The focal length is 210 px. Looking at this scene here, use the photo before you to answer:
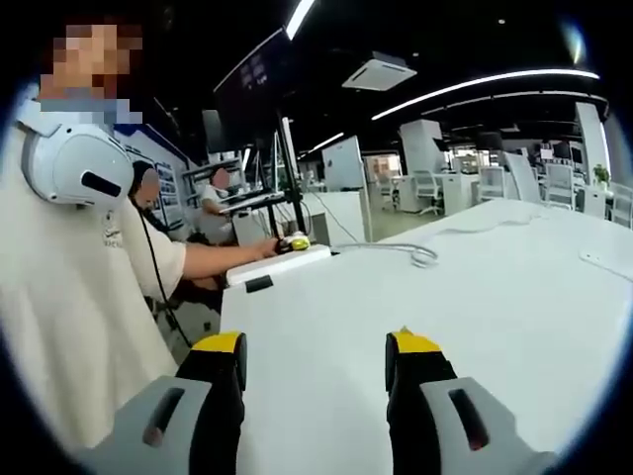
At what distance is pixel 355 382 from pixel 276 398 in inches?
2.69

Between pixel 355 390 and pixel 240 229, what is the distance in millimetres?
1684

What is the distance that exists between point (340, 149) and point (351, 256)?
2338 millimetres

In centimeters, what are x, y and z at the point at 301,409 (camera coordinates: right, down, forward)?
(-1.1, 13.2, 12.4)

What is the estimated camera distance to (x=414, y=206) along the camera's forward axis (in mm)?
3850

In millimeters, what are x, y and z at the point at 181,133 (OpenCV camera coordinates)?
(-2885, -2316, 3368)

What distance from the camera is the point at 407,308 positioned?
22.5cm

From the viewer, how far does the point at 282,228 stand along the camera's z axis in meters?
1.69

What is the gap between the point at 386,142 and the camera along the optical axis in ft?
16.80

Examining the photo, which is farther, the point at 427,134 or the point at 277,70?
the point at 427,134

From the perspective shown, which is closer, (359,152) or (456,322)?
(456,322)

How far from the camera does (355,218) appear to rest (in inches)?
79.73

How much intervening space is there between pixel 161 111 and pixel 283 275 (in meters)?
3.72

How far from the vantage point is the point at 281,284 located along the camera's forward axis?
13.90 inches

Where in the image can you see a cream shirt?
[68, 297]

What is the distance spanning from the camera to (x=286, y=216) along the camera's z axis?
5.645ft

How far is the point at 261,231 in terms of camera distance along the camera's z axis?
1736mm

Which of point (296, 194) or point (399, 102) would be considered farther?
point (399, 102)

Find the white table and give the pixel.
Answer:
(496,297)
